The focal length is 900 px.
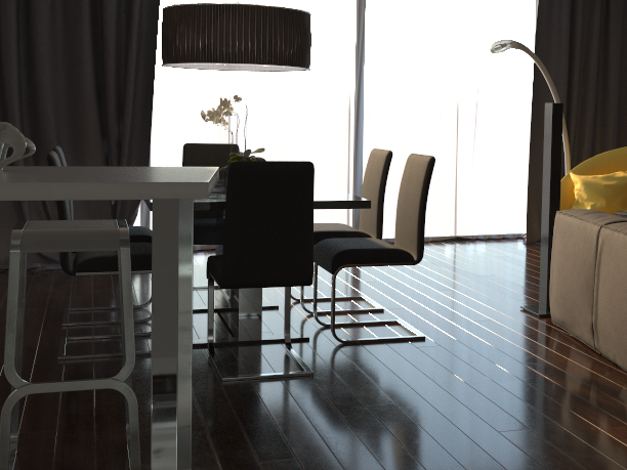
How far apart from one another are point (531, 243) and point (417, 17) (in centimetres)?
235

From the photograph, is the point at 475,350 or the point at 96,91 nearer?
the point at 475,350

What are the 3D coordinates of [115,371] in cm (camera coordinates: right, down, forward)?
(-89, 61, 417)

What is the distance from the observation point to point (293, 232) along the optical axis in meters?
4.00

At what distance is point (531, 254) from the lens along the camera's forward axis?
7755 millimetres

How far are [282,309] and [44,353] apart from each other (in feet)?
4.90

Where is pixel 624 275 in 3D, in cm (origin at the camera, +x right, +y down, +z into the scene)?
(140, 19, 401)

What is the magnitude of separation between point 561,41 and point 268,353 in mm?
5098

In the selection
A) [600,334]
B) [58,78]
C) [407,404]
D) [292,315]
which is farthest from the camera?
[58,78]

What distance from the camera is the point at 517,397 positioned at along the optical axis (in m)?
3.79

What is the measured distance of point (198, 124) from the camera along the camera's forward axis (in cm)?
761

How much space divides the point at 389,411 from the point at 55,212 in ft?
14.0

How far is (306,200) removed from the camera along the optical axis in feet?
13.0

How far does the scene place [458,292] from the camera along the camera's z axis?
6043 millimetres

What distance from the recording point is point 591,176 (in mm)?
7014

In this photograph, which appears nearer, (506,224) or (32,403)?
(32,403)

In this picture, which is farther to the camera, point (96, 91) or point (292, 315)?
point (96, 91)

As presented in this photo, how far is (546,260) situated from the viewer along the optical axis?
5369mm

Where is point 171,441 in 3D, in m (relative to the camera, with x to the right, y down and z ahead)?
(-0.34, 0.49, 2.22)

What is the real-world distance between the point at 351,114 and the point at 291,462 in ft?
17.3

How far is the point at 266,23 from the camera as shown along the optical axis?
178 inches

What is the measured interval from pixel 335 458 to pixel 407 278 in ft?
11.5

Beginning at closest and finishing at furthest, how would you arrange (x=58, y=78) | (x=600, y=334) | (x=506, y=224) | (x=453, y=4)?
1. (x=600, y=334)
2. (x=58, y=78)
3. (x=453, y=4)
4. (x=506, y=224)
